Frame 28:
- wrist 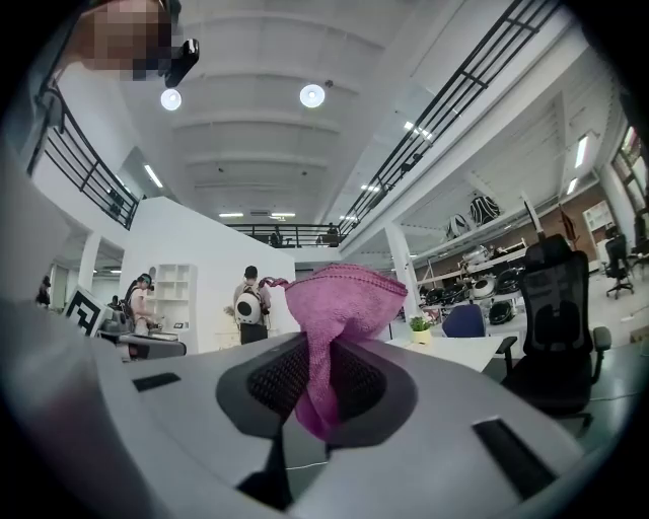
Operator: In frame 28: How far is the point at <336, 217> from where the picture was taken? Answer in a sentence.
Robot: The depth of the point at <336, 217> is 8.47 m.
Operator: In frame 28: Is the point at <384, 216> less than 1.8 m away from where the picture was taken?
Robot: No.
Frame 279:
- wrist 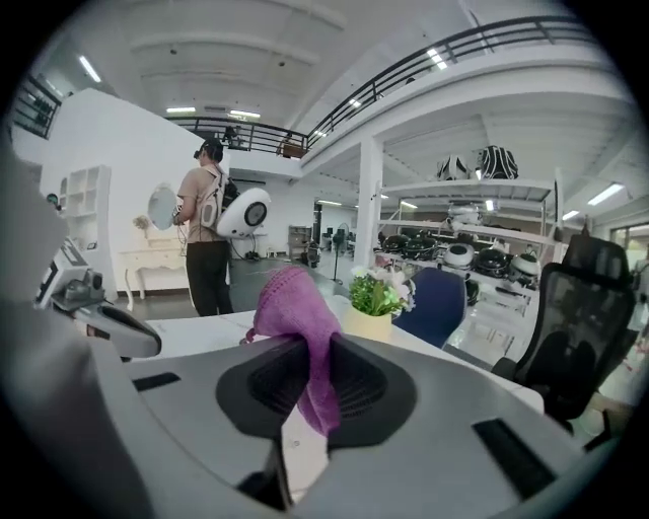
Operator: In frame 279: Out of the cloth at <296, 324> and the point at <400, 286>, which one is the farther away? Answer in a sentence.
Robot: Of the pair the cloth at <296, 324> and the point at <400, 286>, the one farther out is the point at <400, 286>.
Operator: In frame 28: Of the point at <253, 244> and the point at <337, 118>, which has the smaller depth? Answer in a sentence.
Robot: Between the point at <253, 244> and the point at <337, 118>, the one that comes first in depth is the point at <253, 244>.
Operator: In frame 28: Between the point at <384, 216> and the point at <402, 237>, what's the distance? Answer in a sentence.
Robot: Measured point to point, the point at <384, 216> and the point at <402, 237> are 0.56 m apart.
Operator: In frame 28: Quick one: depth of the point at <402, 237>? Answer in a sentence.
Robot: The point at <402, 237> lies at roughly 2.72 m from the camera.
